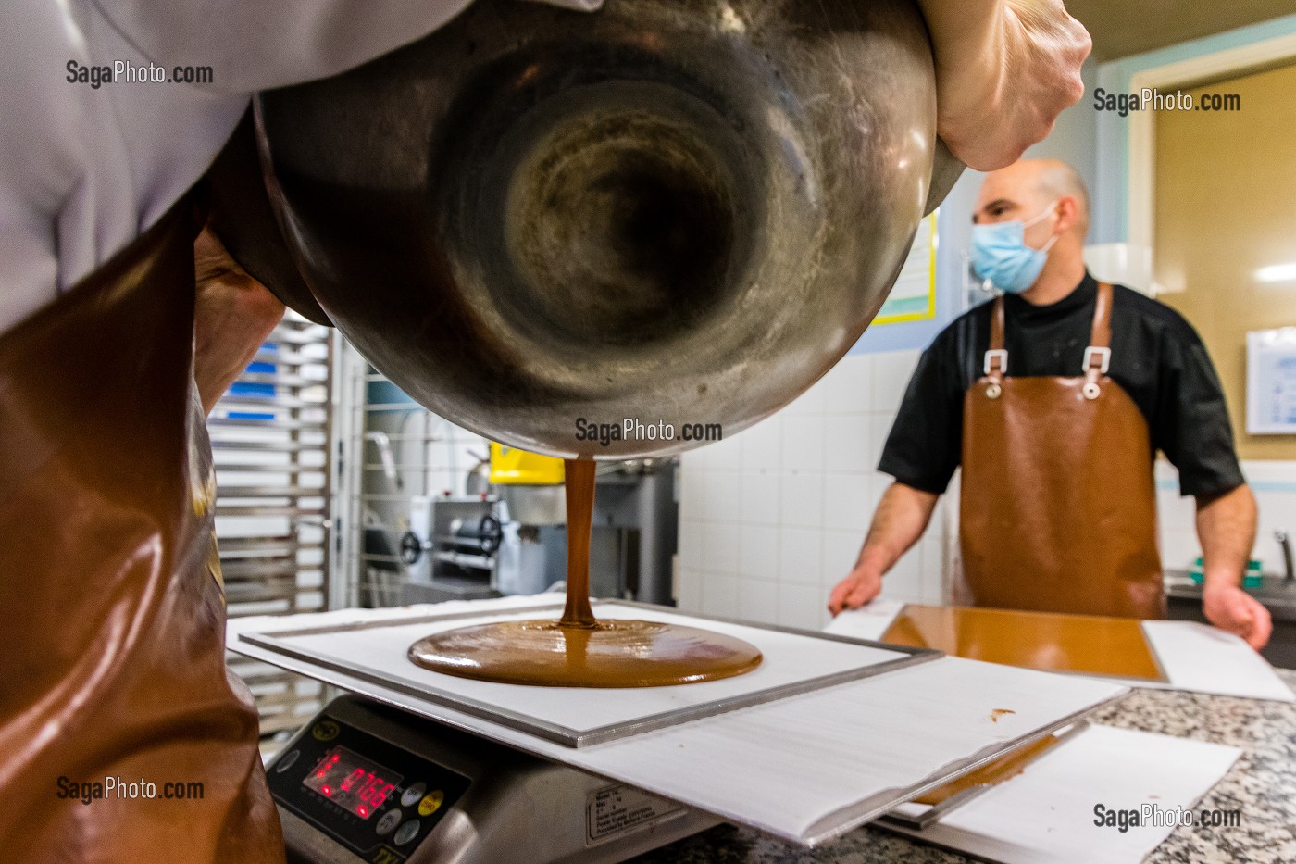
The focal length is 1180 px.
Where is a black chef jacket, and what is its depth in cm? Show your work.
Position in the image: (1059, 350)
Opposite edges: (909, 387), (1217, 381)
Span in the image = √((1217 - 909)² + (387 - 381)²) = 308 px
Actual span ≈ 51.4 cm
Distance = focal length · actual span / span in the image = 1180 · 51.4 / 308 = 196.9 cm
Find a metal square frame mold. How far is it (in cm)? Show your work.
Position in the image: (602, 731)
Opposite edges: (239, 637), (933, 657)
Span in the image = √((933 - 239)² + (657 - 637)²) = 694 px
Actual span ≈ 42.9 cm
Distance = focal length · actual span / span in the image = 1180 · 42.9 / 694 = 72.9 cm
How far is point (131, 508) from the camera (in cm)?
62.4
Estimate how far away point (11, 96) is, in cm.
60.4
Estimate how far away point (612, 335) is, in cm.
63.4
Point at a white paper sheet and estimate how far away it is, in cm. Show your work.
Position in the image: (792, 734)
Opposite edges: (229, 644), (1116, 695)
Span in the image = √((1116 - 229)² + (695 - 644)²) = 888 px
Actual span ≈ 52.9 cm
Distance = focal length · actual span / span in the image = 1180 · 52.9 / 888 = 70.3 cm
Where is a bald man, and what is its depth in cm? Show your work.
Position in the image: (1062, 432)
Opposite edges: (995, 171), (1112, 615)
Span in the image = √((1112 - 995)² + (615 - 171)²) = 459 px
Actual span ≈ 76.4 cm
Distance = focal length · actual span / span in the image = 1180 · 76.4 / 459 = 196.4 cm
